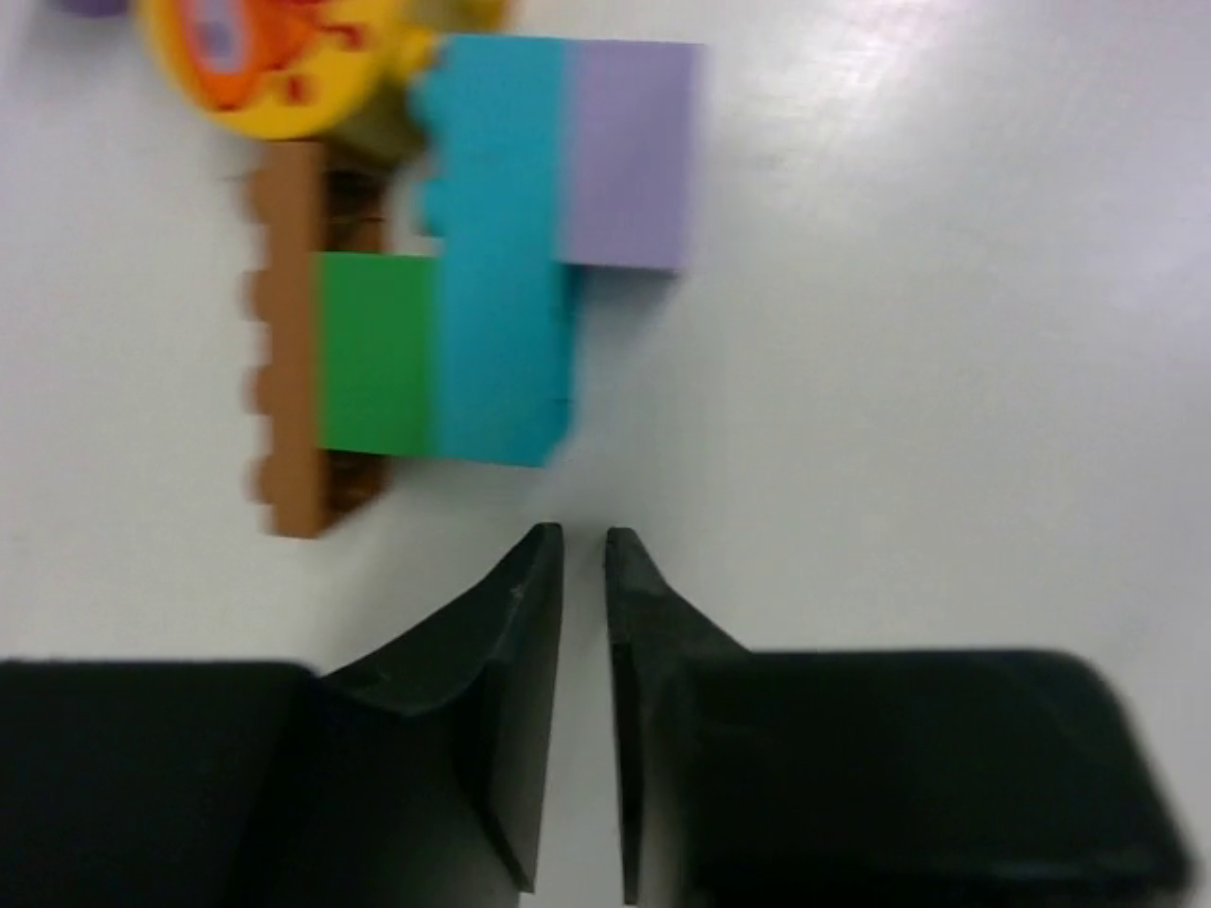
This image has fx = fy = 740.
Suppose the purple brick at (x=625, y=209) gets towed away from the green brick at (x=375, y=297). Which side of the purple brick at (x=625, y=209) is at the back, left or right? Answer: left
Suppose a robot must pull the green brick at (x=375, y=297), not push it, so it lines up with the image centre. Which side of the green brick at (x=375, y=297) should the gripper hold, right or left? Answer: right
